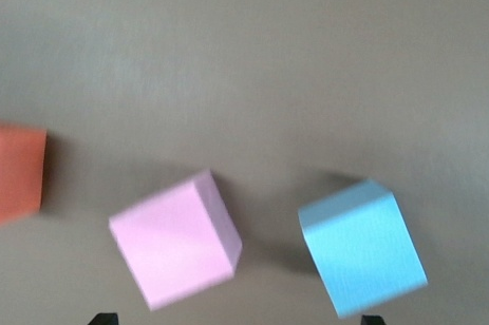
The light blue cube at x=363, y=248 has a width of 6.0 cm.
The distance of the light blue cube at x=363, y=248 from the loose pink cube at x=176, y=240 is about 11.5 cm.
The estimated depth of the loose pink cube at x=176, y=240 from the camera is 25.5 cm.
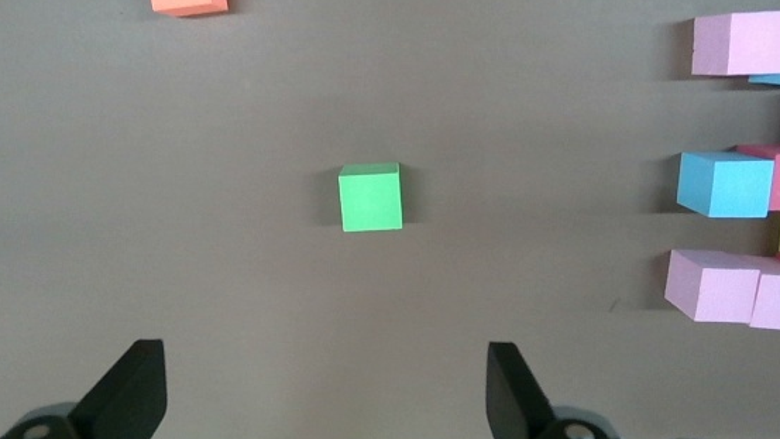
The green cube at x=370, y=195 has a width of 6.4 cm.
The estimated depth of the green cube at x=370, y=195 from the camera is 56.4 cm.
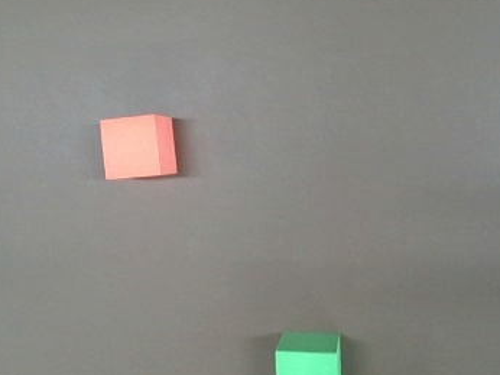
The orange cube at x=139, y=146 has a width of 7.7 cm.
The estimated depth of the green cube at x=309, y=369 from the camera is 55.8 cm.
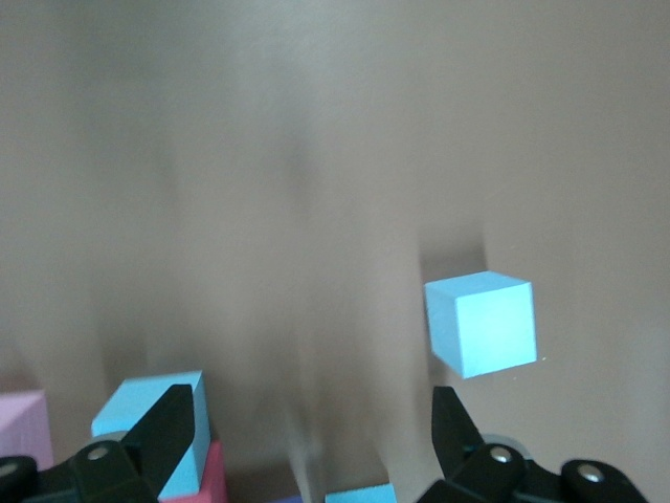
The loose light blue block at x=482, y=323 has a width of 8.4 cm.
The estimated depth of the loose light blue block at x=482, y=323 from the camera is 29.1 cm.
